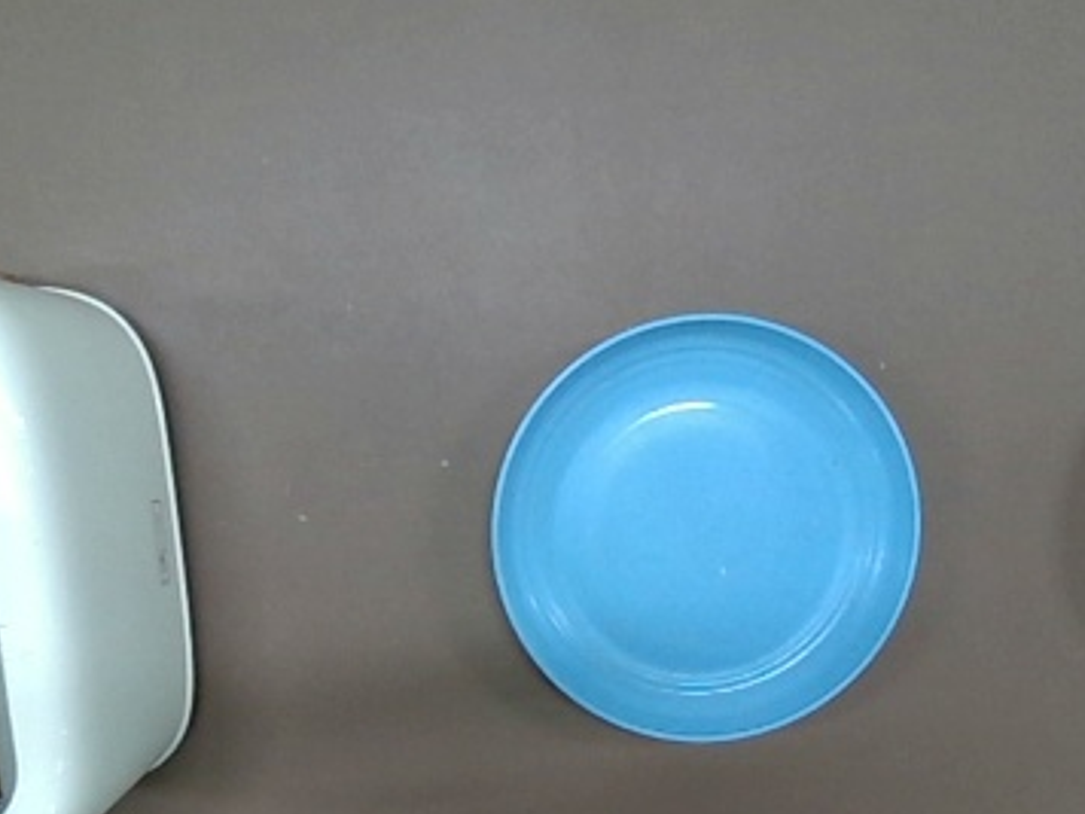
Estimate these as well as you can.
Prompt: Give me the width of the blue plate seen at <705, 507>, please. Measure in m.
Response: The estimated width of the blue plate seen at <705, 507> is 0.198 meters.

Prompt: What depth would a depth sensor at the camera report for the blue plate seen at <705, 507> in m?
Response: The photo places the blue plate seen at <705, 507> at a depth of 0.562 meters.

